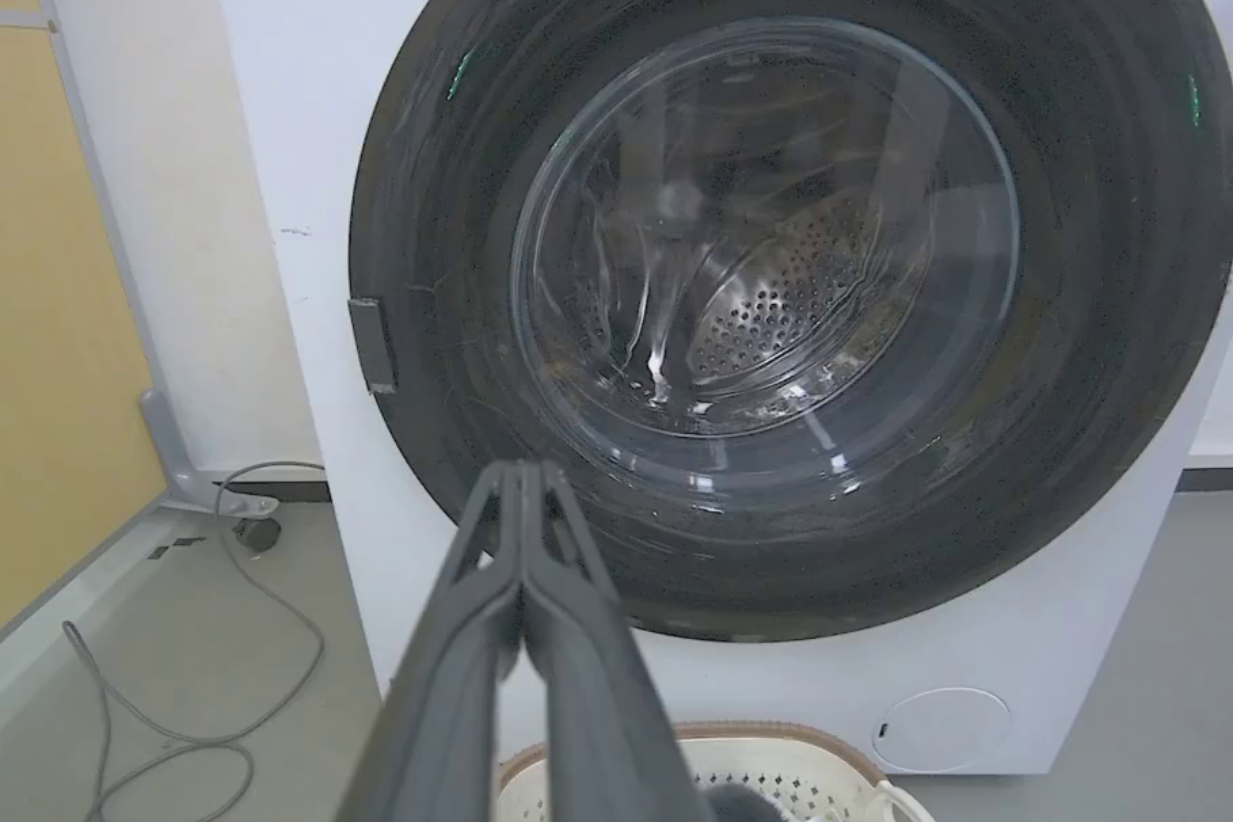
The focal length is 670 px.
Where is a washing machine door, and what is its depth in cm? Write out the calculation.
Location: (1114, 311)
Edges: (349, 306), (1220, 306)
Size in the image = 1220 − 349 = 871 px
Physical size ≈ 49.0 cm
Depth = focal length × physical size / size in the image = 670 × 49.0 / 871 = 37.7 cm
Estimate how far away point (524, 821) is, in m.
0.514
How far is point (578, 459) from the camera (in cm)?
48.3
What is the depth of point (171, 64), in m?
0.870
